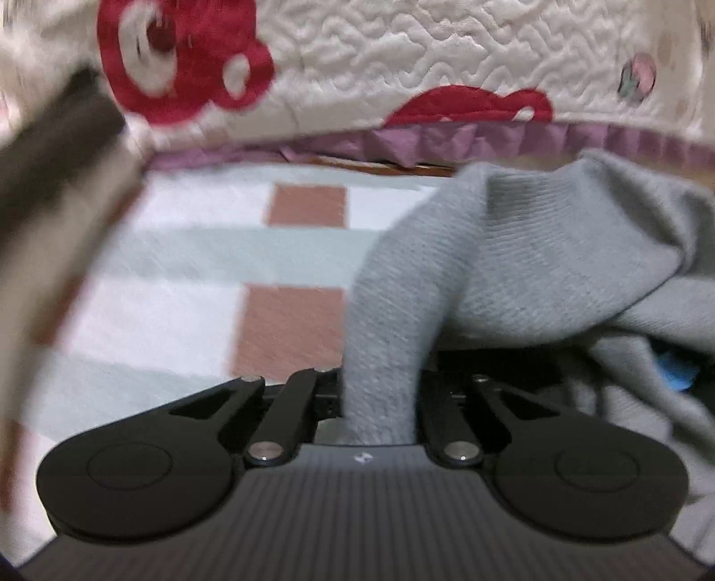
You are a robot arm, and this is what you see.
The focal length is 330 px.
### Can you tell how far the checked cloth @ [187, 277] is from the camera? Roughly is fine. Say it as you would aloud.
Twenty-one centimetres.

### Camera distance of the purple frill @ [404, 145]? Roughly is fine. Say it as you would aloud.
Thirty-three centimetres.

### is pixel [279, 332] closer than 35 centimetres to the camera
Yes.

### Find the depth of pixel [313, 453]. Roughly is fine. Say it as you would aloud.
Six centimetres.

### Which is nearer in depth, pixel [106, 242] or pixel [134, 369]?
Pixel [134, 369].

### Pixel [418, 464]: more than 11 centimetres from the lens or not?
No.

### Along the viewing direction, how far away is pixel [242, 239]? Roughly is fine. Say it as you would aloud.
Twenty-five centimetres.

